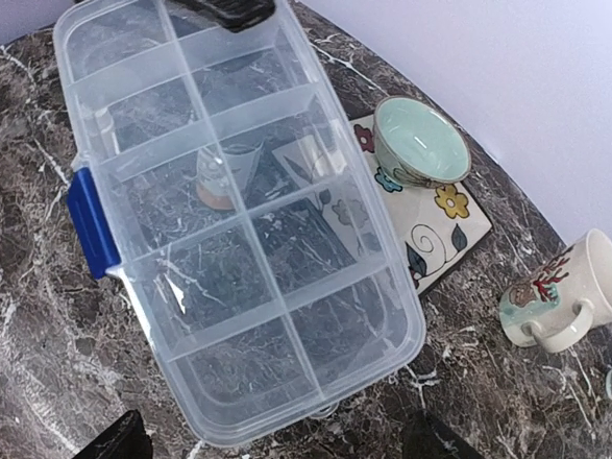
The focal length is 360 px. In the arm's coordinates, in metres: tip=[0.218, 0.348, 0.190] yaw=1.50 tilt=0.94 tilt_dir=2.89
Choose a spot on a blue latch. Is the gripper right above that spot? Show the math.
Blue latch: pixel (84, 208)
Where the gripper would land: (277, 432)
Offset right in the picture ≈ -0.054 m
Offset up in the picture ≈ 0.047 m
Picture right, in the arm's axes = (cos(yaw), sin(yaw)) = (cos(1.50), sin(1.50)) = (0.071, 0.997)
Picture up, in the arm's axes = (-sin(yaw), cos(yaw)) = (-0.997, 0.071)
Move = offset right × picture right + offset up × picture up = -0.054 × (0.071, 0.997) + 0.047 × (-0.997, 0.071) = (-0.051, -0.051) m
Goal = tip + move = (0.218, 0.348) + (-0.051, -0.051) = (0.167, 0.297) m
Distance to move = √((-0.051)² + (-0.051)²) = 0.072 m
Lined up (within 0.02 m)? 0.072 ≥ 0.02, so no
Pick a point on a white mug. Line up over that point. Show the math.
White mug: pixel (569, 297)
Where the gripper would land: (277, 432)
Offset right in the picture ≈ 0.295 m
Offset up in the picture ≈ 0.080 m
Picture right, in the arm's axes = (cos(yaw), sin(yaw)) = (cos(1.50), sin(1.50)) = (0.071, 0.997)
Picture up, in the arm's axes = (-sin(yaw), cos(yaw)) = (-0.997, 0.071)
Move = offset right × picture right + offset up × picture up = 0.295 × (0.071, 0.997) + 0.080 × (-0.997, 0.071) = (-0.059, 0.300) m
Goal = tip + move = (0.218, 0.348) + (-0.059, 0.300) = (0.159, 0.648) m
Distance to move = √((-0.059)² + 0.300²) = 0.306 m
Lined up before moving (within 0.02 m)? 0.306 ≥ 0.02, so no
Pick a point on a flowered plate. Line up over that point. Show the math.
Flowered plate: pixel (442, 223)
Where the gripper would land: (277, 432)
Offset right in the picture ≈ 0.232 m
Offset up in the picture ≈ 0.202 m
Picture right, in the arm's axes = (cos(yaw), sin(yaw)) = (cos(1.50), sin(1.50)) = (0.071, 0.997)
Picture up, in the arm's axes = (-sin(yaw), cos(yaw)) = (-0.997, 0.071)
Move = offset right × picture right + offset up × picture up = 0.232 × (0.071, 0.997) + 0.202 × (-0.997, 0.071) = (-0.185, 0.246) m
Goal = tip + move = (0.218, 0.348) + (-0.185, 0.246) = (0.033, 0.594) m
Distance to move = √((-0.185)² + 0.246²) = 0.308 m
Lined up before moving (within 0.02 m)? 0.308 ≥ 0.02, so no
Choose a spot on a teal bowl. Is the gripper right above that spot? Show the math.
Teal bowl: pixel (421, 148)
Where the gripper would land: (277, 432)
Offset right in the picture ≈ 0.203 m
Offset up in the picture ≈ 0.280 m
Picture right, in the arm's axes = (cos(yaw), sin(yaw)) = (cos(1.50), sin(1.50)) = (0.071, 0.997)
Picture up, in the arm's axes = (-sin(yaw), cos(yaw)) = (-0.997, 0.071)
Move = offset right × picture right + offset up × picture up = 0.203 × (0.071, 0.997) + 0.280 × (-0.997, 0.071) = (-0.265, 0.222) m
Goal = tip + move = (0.218, 0.348) + (-0.265, 0.222) = (-0.047, 0.570) m
Distance to move = √((-0.265)² + 0.222²) = 0.346 m
Lined up (within 0.02 m)? 0.346 ≥ 0.02, so no
